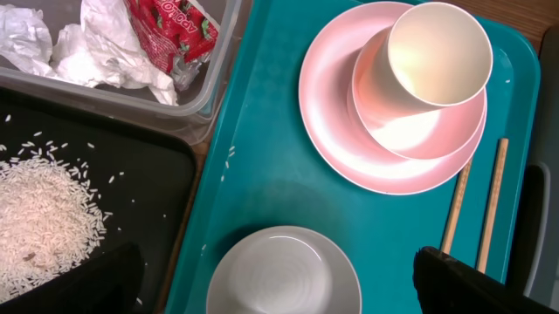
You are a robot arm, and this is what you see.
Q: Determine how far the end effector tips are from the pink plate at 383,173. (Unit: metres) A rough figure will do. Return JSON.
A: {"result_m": 0.20}
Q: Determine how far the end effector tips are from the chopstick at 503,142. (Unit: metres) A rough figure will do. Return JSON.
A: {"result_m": 0.31}
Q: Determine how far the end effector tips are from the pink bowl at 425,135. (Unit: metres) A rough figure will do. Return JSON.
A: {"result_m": 0.24}
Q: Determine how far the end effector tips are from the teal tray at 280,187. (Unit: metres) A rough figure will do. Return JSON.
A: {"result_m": 0.17}
